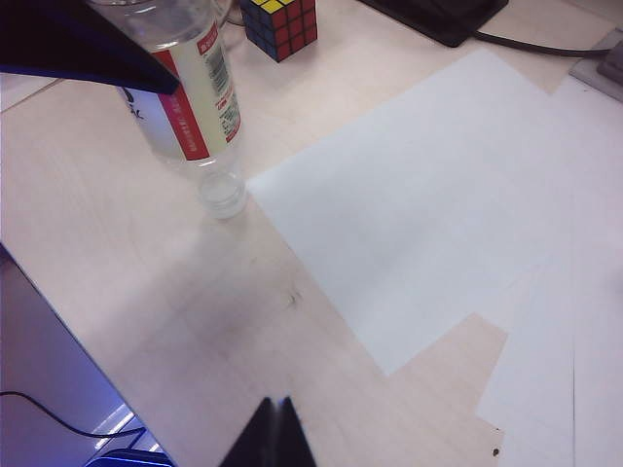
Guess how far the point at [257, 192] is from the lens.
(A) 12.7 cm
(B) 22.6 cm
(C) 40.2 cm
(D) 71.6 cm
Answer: C
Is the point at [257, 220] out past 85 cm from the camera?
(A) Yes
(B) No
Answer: B
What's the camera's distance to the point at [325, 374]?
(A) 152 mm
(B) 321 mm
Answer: B
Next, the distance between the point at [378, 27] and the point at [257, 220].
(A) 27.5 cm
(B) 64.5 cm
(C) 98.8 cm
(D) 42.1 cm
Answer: A
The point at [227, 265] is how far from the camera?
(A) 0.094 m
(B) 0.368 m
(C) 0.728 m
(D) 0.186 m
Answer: B
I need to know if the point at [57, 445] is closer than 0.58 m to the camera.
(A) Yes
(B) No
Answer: B
